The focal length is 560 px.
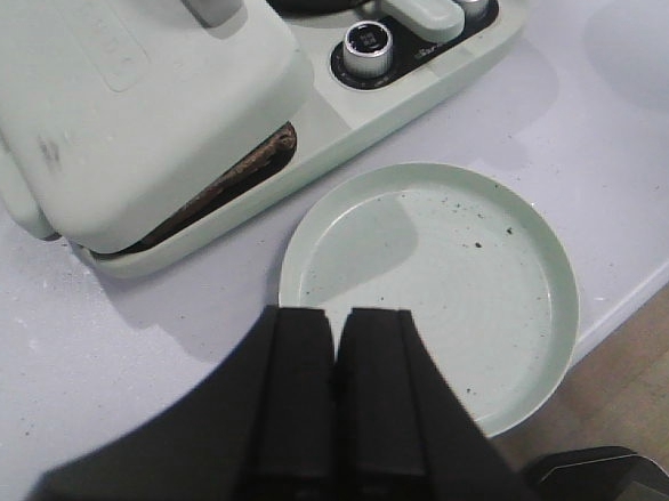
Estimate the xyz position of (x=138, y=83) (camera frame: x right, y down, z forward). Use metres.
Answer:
(-0.104, -0.089, 0.299)

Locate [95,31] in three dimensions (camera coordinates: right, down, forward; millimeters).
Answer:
(-135, -124, 316)

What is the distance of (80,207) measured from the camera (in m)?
0.288

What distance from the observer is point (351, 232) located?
387mm

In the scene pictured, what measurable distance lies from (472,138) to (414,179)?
63mm

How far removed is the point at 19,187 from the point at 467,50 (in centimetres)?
29.2

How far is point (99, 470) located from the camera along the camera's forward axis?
0.062 meters

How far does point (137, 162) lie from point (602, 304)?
0.962 ft

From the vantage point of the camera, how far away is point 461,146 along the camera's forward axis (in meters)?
0.418

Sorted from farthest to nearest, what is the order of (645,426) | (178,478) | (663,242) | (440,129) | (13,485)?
(645,426) → (440,129) → (663,242) → (13,485) → (178,478)

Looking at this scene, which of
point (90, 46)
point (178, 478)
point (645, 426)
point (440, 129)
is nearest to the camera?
point (178, 478)

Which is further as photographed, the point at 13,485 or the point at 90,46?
the point at 13,485

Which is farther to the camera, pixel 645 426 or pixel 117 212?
pixel 645 426

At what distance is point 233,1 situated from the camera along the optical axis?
292 millimetres

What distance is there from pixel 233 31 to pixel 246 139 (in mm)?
57

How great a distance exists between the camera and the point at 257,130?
300 millimetres

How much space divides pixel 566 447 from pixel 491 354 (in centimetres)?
77.4

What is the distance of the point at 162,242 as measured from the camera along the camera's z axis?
0.329m

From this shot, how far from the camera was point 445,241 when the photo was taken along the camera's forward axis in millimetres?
382

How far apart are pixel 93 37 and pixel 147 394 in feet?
0.700

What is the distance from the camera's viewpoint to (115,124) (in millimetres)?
296

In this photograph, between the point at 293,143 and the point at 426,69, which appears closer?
the point at 293,143

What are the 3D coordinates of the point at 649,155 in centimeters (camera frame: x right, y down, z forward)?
(22.7, -6.9, 40.6)
